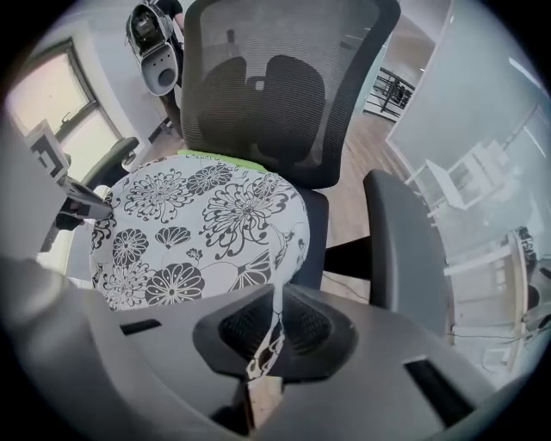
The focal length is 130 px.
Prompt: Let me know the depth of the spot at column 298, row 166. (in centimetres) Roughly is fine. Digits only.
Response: 32

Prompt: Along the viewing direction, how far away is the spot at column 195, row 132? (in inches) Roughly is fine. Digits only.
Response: 12

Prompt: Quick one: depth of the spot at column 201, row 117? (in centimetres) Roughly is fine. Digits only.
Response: 27

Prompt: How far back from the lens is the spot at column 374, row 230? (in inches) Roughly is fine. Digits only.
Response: 4

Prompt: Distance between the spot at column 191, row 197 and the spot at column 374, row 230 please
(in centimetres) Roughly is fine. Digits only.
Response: 26

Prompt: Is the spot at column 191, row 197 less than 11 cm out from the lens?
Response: no

